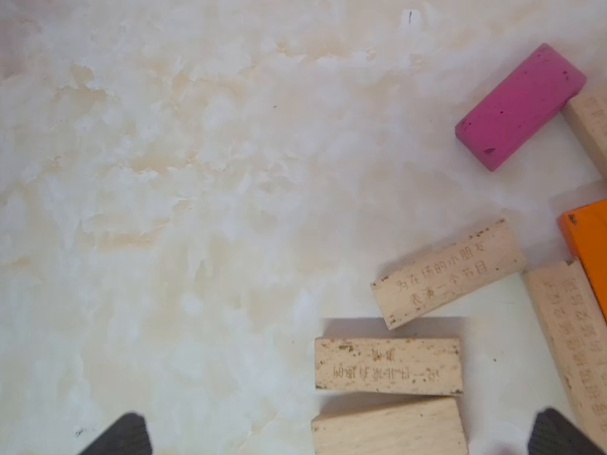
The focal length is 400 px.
Between the plain wooden block at (411, 433) and the purple block at (530, 96), what's the distance? A rough figure will do.
168 millimetres
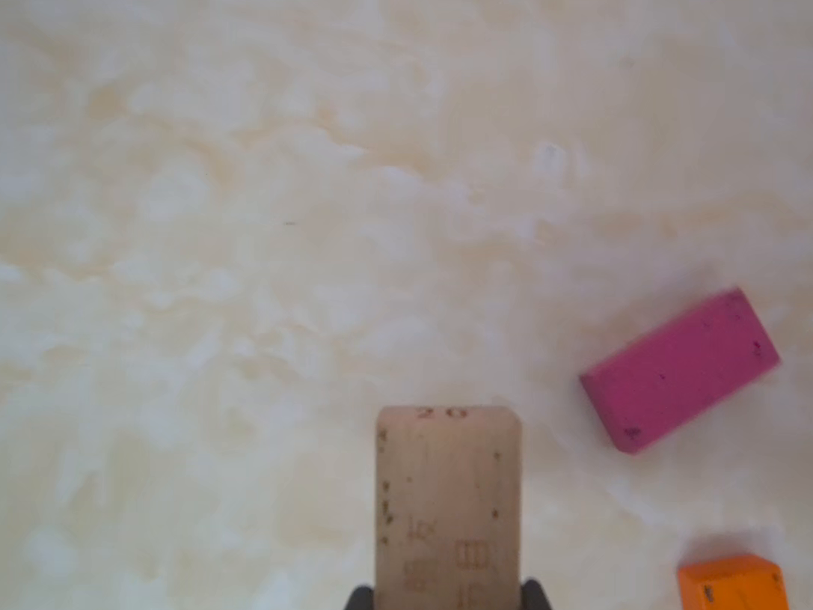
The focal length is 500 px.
Between the red block at (709, 350) and the orange block at (734, 593), what's the distance? A rough figure will do.
73 millimetres
